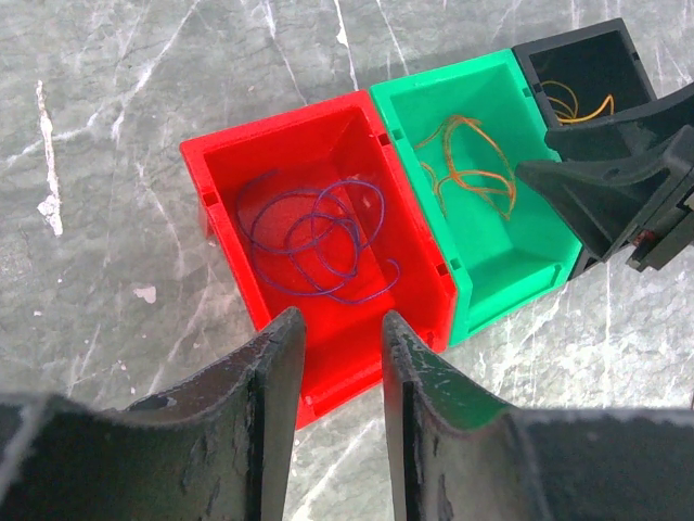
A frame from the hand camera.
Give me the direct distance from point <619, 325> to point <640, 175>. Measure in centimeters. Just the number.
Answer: 26.3
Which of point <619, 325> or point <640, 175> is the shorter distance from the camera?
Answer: point <640, 175>
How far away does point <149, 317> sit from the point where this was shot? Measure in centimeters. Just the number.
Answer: 31.0
